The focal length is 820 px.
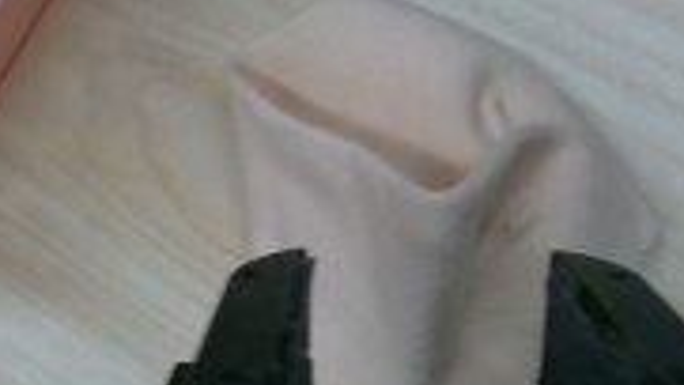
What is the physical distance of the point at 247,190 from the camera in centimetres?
17.5

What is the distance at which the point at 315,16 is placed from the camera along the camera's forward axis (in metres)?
0.18

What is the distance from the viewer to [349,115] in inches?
6.97

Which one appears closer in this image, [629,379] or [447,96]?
[629,379]

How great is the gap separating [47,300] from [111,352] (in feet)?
0.06

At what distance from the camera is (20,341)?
0.18 m

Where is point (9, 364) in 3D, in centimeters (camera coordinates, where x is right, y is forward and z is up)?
(-7.3, 17.9, -3.8)

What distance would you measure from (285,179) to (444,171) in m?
0.03

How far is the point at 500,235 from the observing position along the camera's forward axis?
16.4 centimetres

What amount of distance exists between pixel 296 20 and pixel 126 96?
4.1cm

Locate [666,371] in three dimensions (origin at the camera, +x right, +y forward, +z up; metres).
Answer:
(0.029, 0.073, -0.016)

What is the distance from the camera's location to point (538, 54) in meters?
0.17

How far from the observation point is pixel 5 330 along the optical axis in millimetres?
180

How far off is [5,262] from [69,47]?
0.164 feet

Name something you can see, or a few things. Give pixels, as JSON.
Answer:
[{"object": "peach sock", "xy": [447, 194]}]

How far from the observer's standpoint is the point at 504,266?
16.4cm

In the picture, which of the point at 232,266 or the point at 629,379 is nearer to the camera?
the point at 629,379

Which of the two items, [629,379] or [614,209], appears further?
[614,209]
